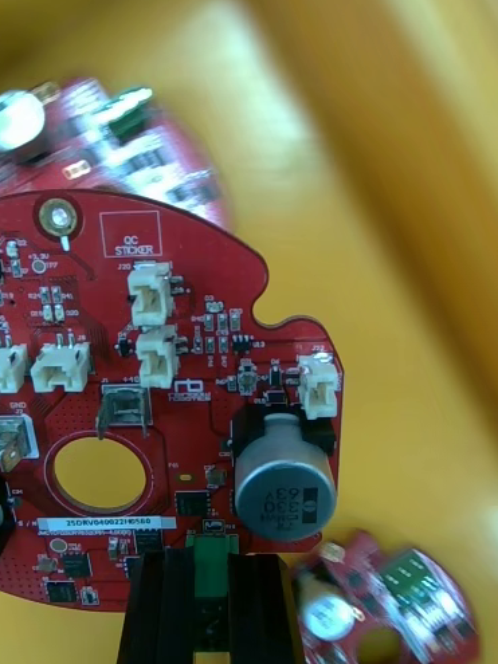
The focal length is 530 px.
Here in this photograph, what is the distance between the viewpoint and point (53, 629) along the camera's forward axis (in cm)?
20.0

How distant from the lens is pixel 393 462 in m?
0.19

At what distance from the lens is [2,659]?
7.95 inches

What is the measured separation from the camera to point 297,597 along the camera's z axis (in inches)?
7.03

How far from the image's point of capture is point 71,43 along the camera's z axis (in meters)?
0.16

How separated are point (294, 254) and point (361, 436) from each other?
6.8cm

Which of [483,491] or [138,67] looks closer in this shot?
[138,67]

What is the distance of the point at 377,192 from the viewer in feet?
0.55

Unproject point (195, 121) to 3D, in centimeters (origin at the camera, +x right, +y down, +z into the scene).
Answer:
(-1.7, -6.8, 16.8)

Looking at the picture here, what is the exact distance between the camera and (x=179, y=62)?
16.5cm

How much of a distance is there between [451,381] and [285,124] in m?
0.10

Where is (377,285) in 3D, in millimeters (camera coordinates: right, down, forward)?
(43, -16, 179)

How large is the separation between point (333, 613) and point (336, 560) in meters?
0.02

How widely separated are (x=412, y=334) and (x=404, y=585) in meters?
0.09

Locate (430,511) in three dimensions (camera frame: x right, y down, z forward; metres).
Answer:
(0.064, 0.064, 0.193)

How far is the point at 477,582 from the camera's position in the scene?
19.9 cm

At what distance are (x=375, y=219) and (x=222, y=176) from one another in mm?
52

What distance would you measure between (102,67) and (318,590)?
0.18 m

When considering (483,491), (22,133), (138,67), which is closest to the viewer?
(22,133)

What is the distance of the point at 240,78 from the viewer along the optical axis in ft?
0.55

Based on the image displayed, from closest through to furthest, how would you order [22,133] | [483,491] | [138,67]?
[22,133], [138,67], [483,491]
